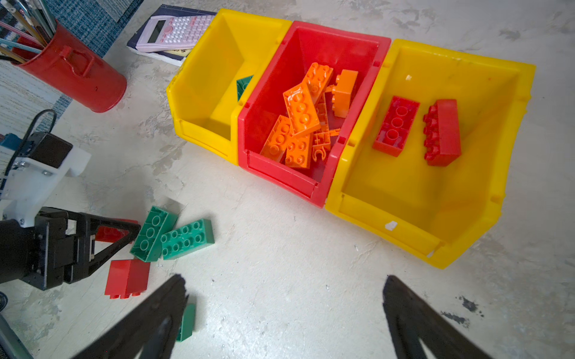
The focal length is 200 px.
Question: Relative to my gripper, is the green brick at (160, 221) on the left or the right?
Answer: left

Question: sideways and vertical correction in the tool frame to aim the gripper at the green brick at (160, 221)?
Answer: 0.167 meters left, 0.088 meters down

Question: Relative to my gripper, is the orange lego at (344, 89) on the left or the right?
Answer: right

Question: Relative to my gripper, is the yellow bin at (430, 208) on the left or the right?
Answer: right

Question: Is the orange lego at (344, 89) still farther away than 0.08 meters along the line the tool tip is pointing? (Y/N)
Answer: Y

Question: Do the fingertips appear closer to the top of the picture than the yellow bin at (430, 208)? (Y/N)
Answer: N

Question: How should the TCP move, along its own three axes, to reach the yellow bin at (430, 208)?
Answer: 0.165 meters right, 0.043 meters down, 0.123 meters forward

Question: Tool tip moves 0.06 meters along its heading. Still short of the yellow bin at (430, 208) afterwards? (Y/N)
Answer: Y

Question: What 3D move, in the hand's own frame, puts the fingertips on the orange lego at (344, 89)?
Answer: 0.074 meters right, 0.067 meters up, 0.194 meters forward

